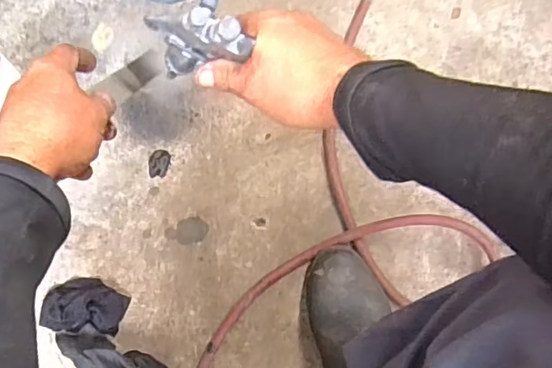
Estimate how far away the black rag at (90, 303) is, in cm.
72.4
